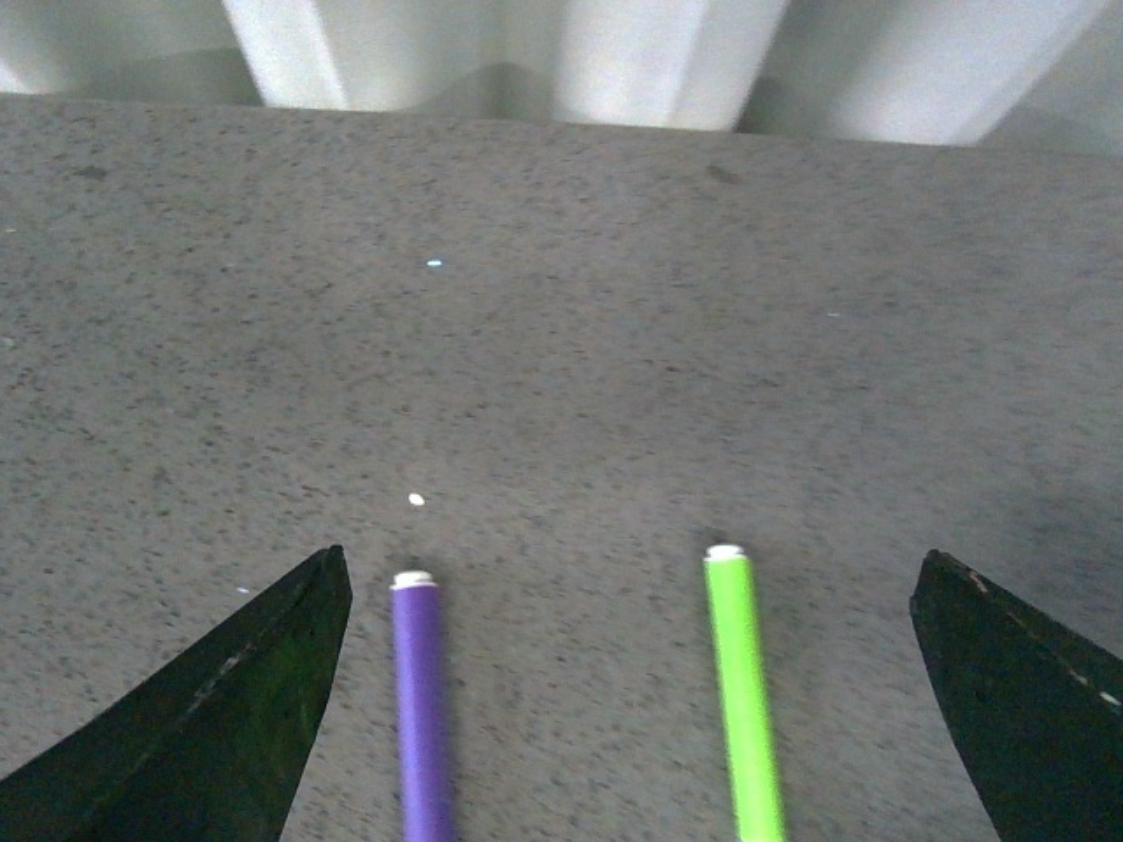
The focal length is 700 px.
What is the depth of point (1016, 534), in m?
0.289
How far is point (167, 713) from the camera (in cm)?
6.6
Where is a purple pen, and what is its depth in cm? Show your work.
Pixel: (423, 728)
Endpoints: (398, 708), (444, 706)
Apparent size = √((444 - 398)² + (708 - 706)²) = 46 px
Real size ≈ 1.5 cm
Depth = focal length · real size / apparent size = 700 · 1.5 / 46 = 22.8 cm
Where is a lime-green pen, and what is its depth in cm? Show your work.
Pixel: (755, 781)
Endpoints: (721, 696), (765, 691)
Apparent size = √((765 - 721)² + (696 - 691)²) = 44 px
Real size ≈ 1.5 cm
Depth = focal length · real size / apparent size = 700 · 1.5 / 44 = 23.9 cm
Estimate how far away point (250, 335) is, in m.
0.291
